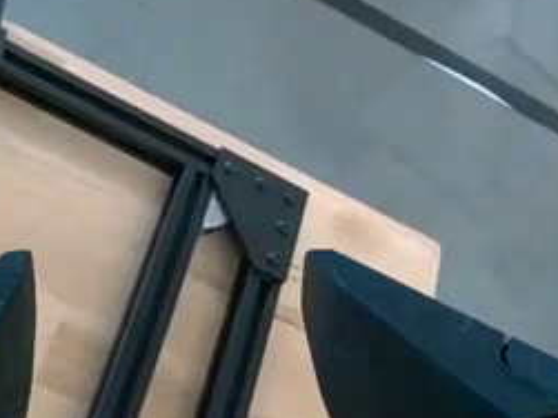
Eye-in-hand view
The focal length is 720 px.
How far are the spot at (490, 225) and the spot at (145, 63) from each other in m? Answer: Somewhere around 0.89 m.
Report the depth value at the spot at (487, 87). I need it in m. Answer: Maybe 1.99 m.
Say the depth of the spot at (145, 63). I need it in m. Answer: Maybe 1.49 m.
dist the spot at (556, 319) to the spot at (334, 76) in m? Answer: Looks like 0.74 m.
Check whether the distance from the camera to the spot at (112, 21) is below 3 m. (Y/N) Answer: Y
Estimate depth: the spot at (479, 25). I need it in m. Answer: Around 2.07 m.
